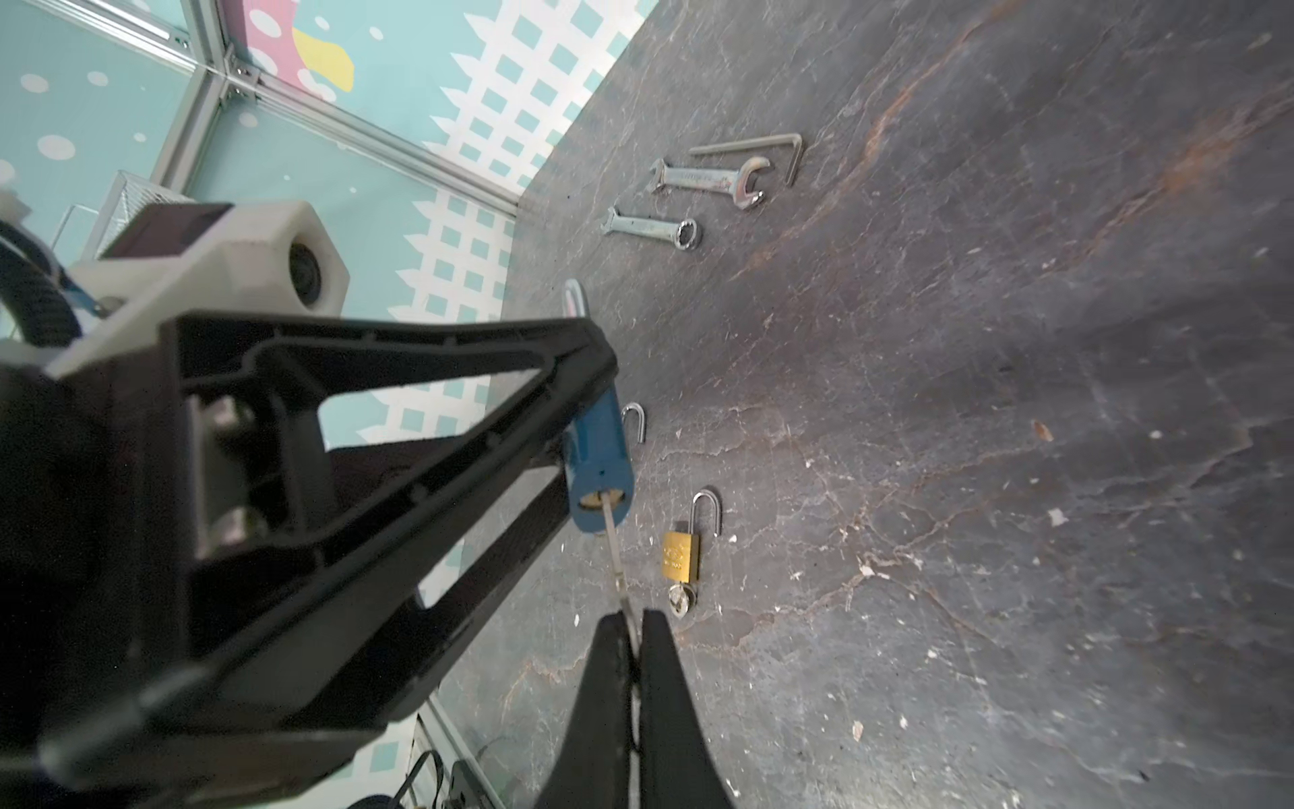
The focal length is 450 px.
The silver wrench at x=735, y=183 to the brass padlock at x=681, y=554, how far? Straight line: 21.7 centimetres.
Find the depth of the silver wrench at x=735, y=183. That's 29.0 centimetres.
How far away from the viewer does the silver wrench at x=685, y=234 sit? About 33.0 centimetres from the camera.
